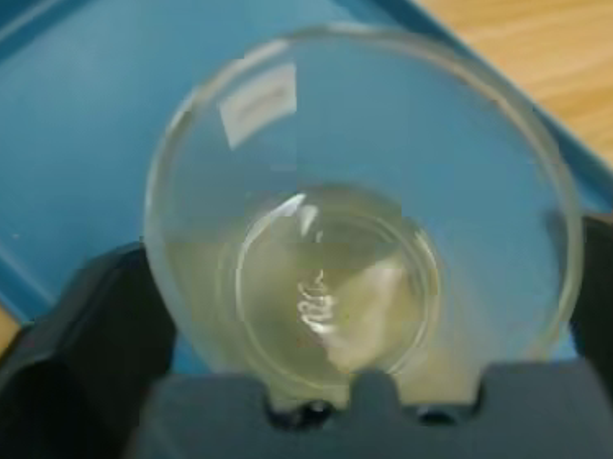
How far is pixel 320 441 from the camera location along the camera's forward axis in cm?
4.9

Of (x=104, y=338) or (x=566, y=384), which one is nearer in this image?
(x=566, y=384)

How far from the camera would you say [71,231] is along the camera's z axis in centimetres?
16.4

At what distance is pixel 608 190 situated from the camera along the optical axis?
17.2cm

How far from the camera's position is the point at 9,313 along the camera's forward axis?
0.145 m

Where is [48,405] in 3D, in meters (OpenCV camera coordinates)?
(-0.040, 0.027, 0.077)

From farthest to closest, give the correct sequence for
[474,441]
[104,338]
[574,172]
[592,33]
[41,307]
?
[592,33], [574,172], [41,307], [104,338], [474,441]

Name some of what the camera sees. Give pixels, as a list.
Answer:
- little pale yellowish coffee (335, 284)
- glass (356, 177)

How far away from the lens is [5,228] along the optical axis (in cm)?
16.3

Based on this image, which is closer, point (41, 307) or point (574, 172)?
point (41, 307)

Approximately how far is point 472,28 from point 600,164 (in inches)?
3.00

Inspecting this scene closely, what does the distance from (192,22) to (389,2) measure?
7.5cm

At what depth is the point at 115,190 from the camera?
0.555 feet

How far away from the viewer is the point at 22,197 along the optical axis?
6.56 inches

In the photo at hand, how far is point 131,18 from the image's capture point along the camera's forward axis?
0.628 feet

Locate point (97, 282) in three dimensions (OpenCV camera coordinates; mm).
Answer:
(-37, 10, 92)

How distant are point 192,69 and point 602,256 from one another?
15.1cm

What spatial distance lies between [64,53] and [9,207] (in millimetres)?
58
